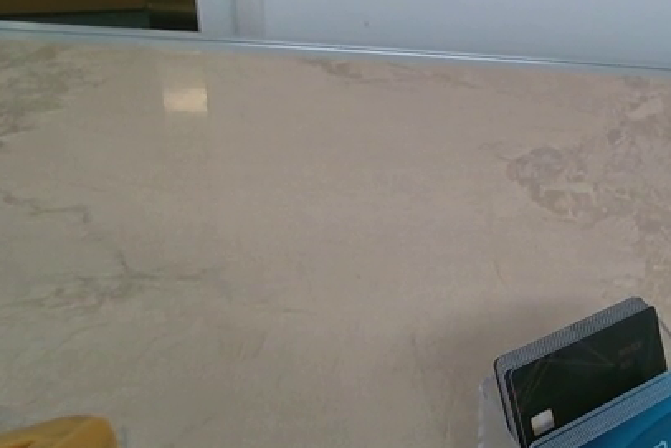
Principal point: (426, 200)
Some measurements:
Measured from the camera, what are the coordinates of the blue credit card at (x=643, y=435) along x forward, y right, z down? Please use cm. 27.5, 9.3, 10.1
